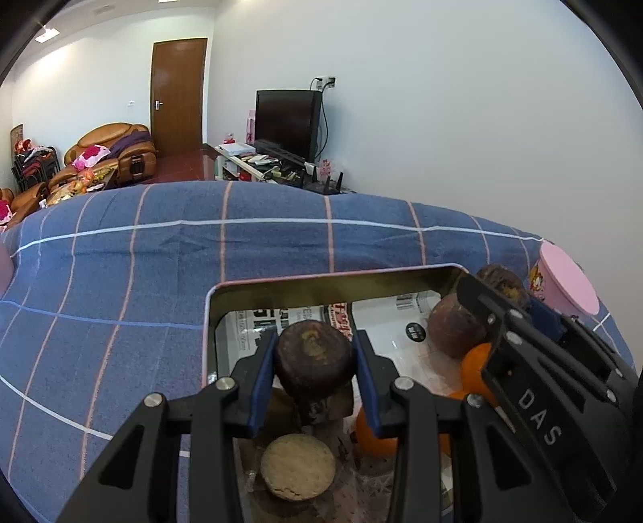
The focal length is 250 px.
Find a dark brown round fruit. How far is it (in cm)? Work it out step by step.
Pixel: (316, 360)
Edge pixels: (278, 376), (348, 340)
Apparent span = sqrt((348 - 278)^2 + (376 - 340)^2) = 79 px
Actual span: about 3.4 cm
Depth = focal length * actual span / apparent span = 250 * 3.4 / 79 = 10.8 cm
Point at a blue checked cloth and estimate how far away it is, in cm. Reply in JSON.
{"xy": [179, 235], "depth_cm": 18.3}
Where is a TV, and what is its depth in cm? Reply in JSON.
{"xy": [286, 117], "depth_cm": 134.6}
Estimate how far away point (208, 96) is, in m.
2.851
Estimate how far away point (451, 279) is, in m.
0.192
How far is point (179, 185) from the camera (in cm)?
19.9
